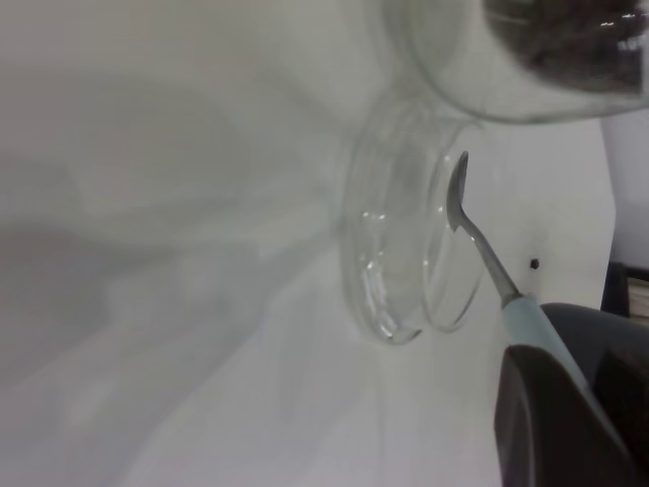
* **depth of the bowl at (390,223) (cm):** 22.8
* **the surface at (624,330) behind the surface at (67,152) (depth) (cm):** 30.6
* **the surface at (367,64) depth from viewpoint (cm):** 19.6
